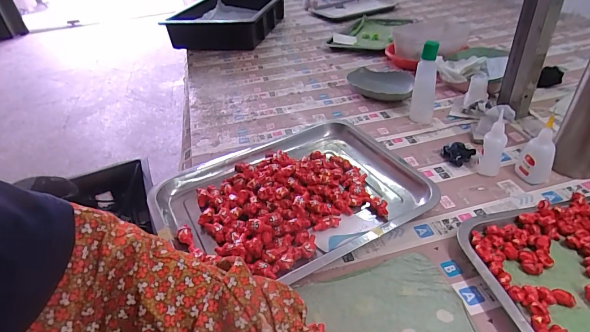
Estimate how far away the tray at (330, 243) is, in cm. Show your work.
Edge pixels: (167, 238), (402, 159)
Actual span ≈ 35.3 cm
Span in pixels = √((402 - 167)² + (238 - 159)²) = 248 px
Focal length ≈ 360 px
Depth = focal length × actual span / span in pixels = 360 × 35.3 / 248 = 51.2 cm
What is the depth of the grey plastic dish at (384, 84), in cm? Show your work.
Edge pixels: (346, 78), (413, 86)
Actual span ≈ 14.6 cm
Span in pixels = √((413 - 346)² + (86 - 78)²) = 67 px
Depth = focal length × actual span / span in pixels = 360 × 14.6 / 67 = 78.4 cm
